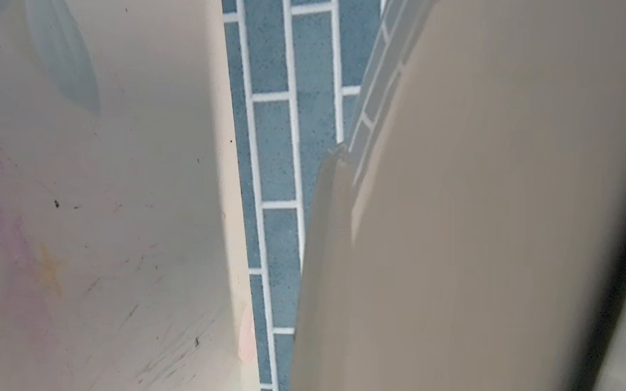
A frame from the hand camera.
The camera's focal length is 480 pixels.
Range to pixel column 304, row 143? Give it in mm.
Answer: 451 mm
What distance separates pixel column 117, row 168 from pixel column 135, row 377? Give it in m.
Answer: 0.106 m
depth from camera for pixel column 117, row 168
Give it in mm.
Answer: 251 mm
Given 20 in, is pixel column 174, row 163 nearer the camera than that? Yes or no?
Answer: yes
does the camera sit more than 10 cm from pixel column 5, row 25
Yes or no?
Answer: yes
